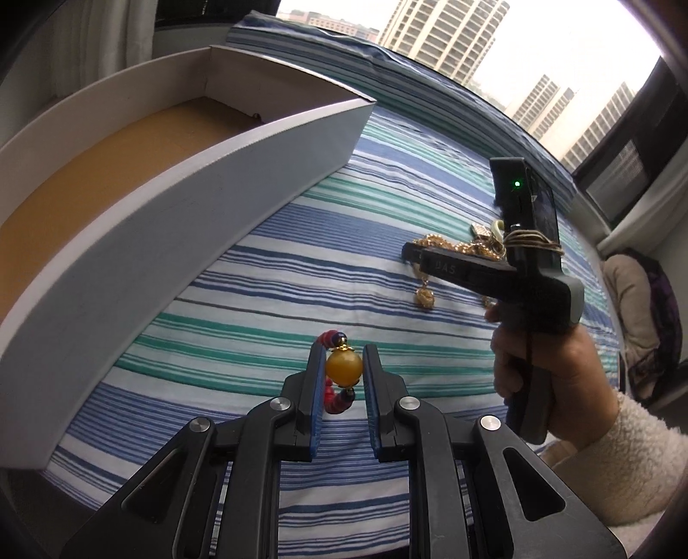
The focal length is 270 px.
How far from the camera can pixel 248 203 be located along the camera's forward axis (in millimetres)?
194

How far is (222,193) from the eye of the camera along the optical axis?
0.502 ft

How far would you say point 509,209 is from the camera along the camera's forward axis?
0.143 meters

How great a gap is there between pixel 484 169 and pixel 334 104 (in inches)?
19.65

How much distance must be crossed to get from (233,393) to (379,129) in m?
0.486

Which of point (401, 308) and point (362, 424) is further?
point (401, 308)

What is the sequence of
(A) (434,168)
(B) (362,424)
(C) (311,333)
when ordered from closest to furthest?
1. (B) (362,424)
2. (C) (311,333)
3. (A) (434,168)

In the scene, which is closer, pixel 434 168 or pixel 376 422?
pixel 376 422

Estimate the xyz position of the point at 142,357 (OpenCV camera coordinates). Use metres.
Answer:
(-0.140, 0.052, 0.145)

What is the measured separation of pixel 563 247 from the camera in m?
0.535

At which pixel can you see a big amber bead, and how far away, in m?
[343,366], 0.110 m

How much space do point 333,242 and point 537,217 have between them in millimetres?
181

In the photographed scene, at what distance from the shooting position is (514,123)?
59.4 cm

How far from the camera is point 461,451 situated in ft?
0.209

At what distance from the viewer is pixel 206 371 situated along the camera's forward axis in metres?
0.159

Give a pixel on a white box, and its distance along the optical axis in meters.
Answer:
(194,189), 0.126 meters

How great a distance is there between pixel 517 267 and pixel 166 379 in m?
0.239

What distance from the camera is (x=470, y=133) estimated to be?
568 mm

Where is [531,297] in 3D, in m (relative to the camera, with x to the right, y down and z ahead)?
(0.113, 0.008, 0.129)
